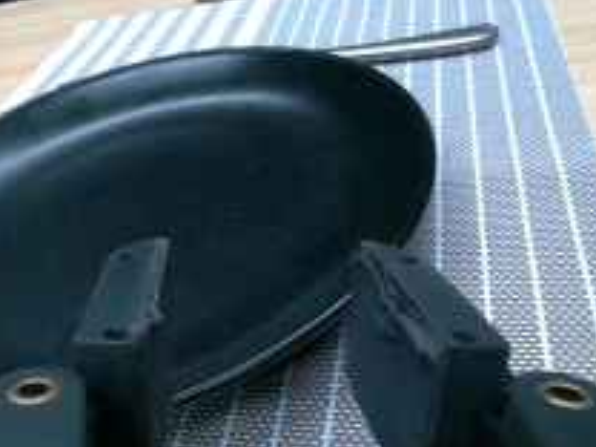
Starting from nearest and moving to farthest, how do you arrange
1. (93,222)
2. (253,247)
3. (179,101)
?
(253,247) → (93,222) → (179,101)

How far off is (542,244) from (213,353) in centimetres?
10.4

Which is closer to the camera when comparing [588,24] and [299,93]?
[299,93]

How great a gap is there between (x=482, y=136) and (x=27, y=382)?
212mm

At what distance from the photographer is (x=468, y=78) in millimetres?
287

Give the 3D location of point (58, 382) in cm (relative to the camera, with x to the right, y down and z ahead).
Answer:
(-2.8, 1.8, 6.8)

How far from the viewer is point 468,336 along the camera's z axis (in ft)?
0.255

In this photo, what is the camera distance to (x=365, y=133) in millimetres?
227

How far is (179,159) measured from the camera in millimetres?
256

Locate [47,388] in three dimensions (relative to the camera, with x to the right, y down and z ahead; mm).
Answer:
(-29, 19, 68)

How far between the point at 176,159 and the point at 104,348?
0.631 ft

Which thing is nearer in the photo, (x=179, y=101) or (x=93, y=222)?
(x=93, y=222)

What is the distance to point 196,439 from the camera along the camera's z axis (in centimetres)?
15.5

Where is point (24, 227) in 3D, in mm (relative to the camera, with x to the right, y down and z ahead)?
(-109, 1, 235)

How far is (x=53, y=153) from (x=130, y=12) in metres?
0.228

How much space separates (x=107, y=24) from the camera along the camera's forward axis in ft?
1.492

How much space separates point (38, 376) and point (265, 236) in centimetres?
13.9

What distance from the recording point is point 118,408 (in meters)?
0.072

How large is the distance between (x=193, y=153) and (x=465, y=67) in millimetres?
129

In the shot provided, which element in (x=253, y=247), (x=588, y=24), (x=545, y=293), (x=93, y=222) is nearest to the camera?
(x=545, y=293)

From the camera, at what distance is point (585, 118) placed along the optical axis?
0.245 meters

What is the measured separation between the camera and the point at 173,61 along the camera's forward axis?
29.1 cm

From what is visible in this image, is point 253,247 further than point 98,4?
No
